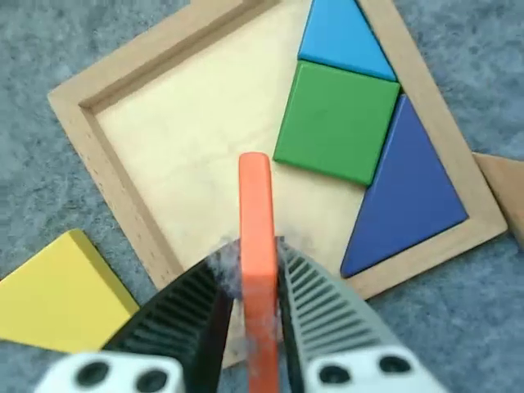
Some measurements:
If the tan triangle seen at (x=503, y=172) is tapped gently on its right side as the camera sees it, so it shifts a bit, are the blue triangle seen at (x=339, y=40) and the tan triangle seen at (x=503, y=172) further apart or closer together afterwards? Closer together.
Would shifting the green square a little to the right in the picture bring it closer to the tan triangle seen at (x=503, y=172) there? Yes.
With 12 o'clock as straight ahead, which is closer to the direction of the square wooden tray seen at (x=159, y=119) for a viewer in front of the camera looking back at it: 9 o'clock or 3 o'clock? 3 o'clock.
